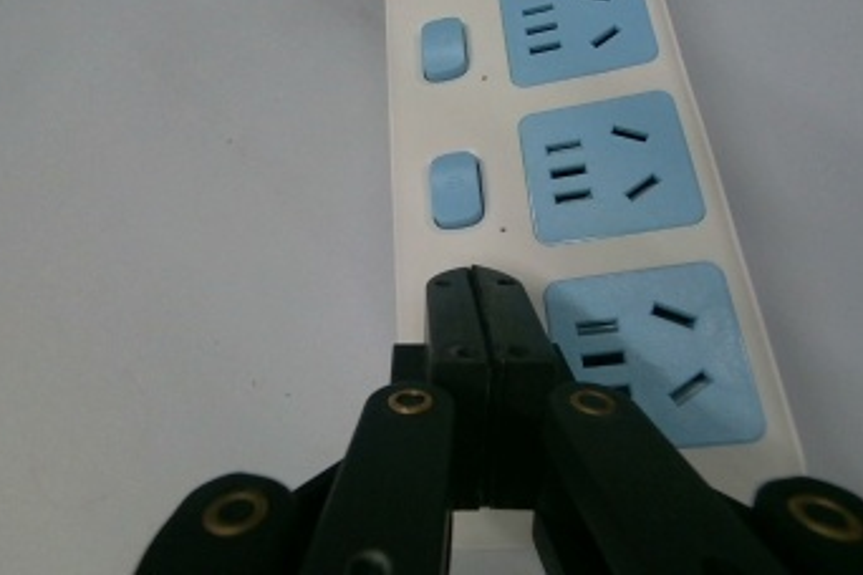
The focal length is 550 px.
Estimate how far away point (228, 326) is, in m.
0.160
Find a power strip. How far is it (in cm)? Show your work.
Pixel: (556, 185)
Endpoints: (397, 287), (724, 190)
Apparent size = √((724 - 397)² + (287 - 190)²) = 341 px
Real size ≈ 7.0 cm
Distance from the camera = focal length · real size / apparent size = 550 · 7.0 / 341 = 11.3 cm
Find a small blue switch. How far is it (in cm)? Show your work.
Pixel: (455, 165)
Endpoints: (433, 192), (481, 188)
Apparent size = √((481 - 433)² + (192 - 188)²) = 48 px
Real size ≈ 1.1 cm
Distance from the camera = focal length · real size / apparent size = 550 · 1.1 / 48 = 12.6 cm
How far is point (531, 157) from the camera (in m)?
0.123
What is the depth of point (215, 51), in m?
0.204
